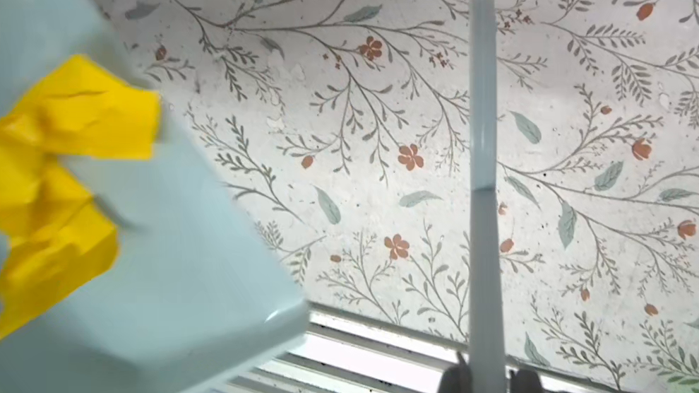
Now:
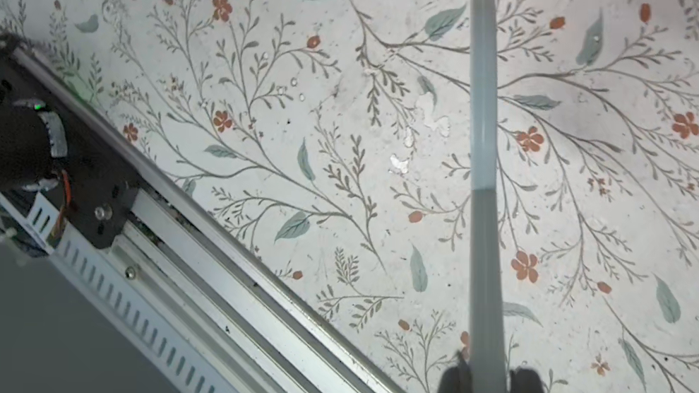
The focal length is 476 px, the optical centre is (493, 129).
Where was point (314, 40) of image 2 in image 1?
[160, 51]
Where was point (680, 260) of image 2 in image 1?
[523, 89]
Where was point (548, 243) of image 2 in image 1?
[420, 128]
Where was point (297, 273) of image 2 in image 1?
hidden
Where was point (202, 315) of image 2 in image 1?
hidden
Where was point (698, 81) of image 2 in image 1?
out of view
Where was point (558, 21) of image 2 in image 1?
out of view
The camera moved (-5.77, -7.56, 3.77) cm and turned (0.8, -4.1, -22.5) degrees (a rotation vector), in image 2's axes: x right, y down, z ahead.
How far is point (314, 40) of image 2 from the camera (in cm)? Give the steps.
Match in image 1: (160, 51)
Lens distortion: small
Without the rotation = (160, 51) rotated by (-0.8, 4.1, 22.5) degrees = (259, -49)
Shift in y = -49 − 40 = -89 px
Pixels from centre = -49 − 129 = -178 px
Depth = (focal length × move down − pixels from centre × move ahead) / shift = (476 × (-7.56) − (-178) × 3.77) / (-89) = (-3598.56 − (-671.06)) / (-89) = -2927.5 / (-89) = 32.9 cm
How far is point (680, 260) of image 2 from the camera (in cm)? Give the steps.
Match in image 1: (523, 89)
Lens distortion: small, but non-square pixels can throw off triangulation
Depth by eye ≈ 26.8 cm
